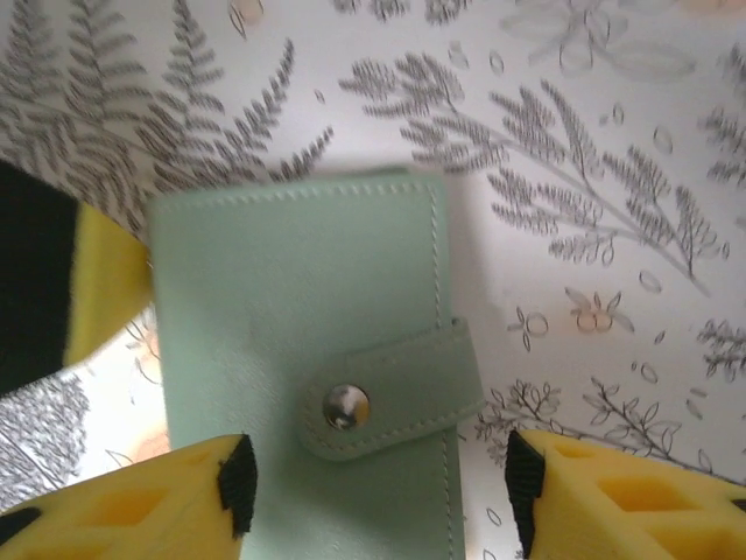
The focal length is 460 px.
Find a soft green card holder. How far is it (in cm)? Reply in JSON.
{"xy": [303, 338], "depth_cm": 10.8}
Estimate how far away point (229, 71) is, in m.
0.131
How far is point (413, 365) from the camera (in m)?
0.106
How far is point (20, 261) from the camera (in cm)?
8.6
